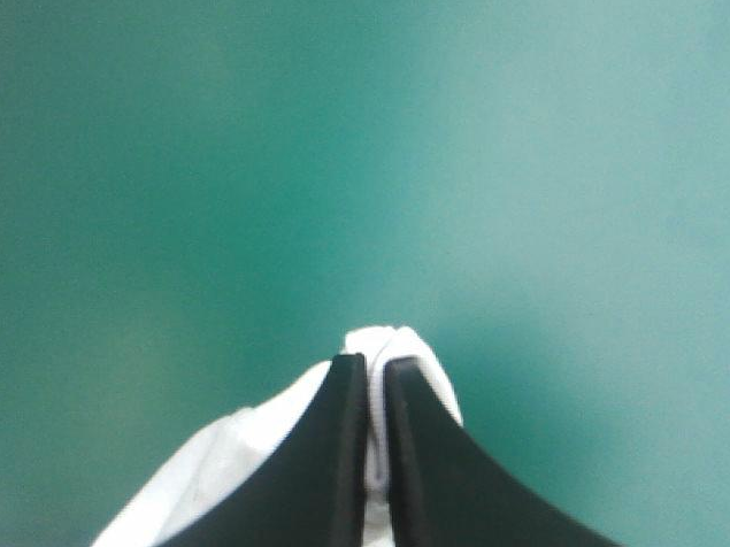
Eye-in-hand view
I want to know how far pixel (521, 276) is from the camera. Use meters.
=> Close to 0.206 meters.
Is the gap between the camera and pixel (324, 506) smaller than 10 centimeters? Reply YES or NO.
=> YES
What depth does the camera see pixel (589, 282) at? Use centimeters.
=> I'd estimate 20.1 centimeters.
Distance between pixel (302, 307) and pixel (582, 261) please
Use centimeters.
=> roughly 10.4 centimeters
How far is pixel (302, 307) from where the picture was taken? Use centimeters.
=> That's 22.1 centimeters.
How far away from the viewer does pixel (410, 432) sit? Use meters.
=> Close to 0.088 meters.
